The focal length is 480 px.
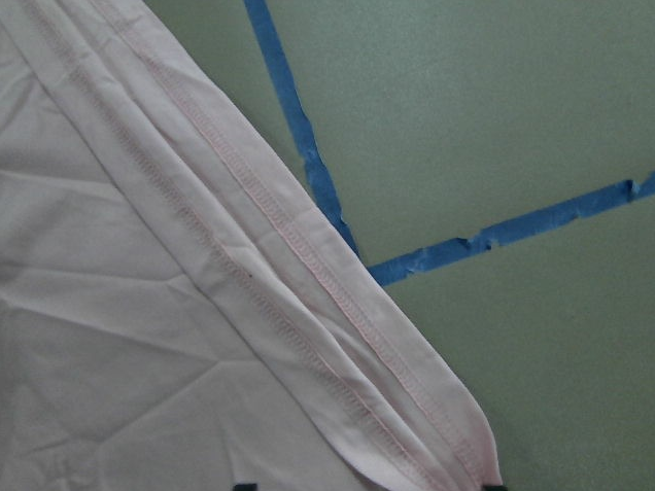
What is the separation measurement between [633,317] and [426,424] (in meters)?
0.096

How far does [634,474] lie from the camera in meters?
0.185

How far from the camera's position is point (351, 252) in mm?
202

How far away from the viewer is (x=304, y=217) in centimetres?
20.5

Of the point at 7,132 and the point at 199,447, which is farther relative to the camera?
the point at 7,132

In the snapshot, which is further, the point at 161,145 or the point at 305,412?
the point at 161,145

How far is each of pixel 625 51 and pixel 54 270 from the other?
0.896ft

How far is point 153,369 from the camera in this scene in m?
0.197

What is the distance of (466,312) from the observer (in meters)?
0.198

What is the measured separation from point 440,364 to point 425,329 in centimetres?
1.5

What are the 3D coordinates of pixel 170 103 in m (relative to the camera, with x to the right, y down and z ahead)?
(-0.072, -0.065, 0.218)

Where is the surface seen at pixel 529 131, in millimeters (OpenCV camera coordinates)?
(90, -51, 211)

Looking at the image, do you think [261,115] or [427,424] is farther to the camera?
[261,115]

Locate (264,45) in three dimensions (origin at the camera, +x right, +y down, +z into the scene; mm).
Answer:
(-30, -93, 222)

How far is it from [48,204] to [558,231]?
0.222m

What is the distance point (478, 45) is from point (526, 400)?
6.20 inches

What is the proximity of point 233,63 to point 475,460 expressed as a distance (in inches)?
7.88

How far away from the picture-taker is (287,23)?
8.83 inches

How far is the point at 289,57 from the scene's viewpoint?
0.725 ft

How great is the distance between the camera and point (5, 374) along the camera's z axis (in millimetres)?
198

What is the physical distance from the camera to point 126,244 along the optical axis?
206 millimetres
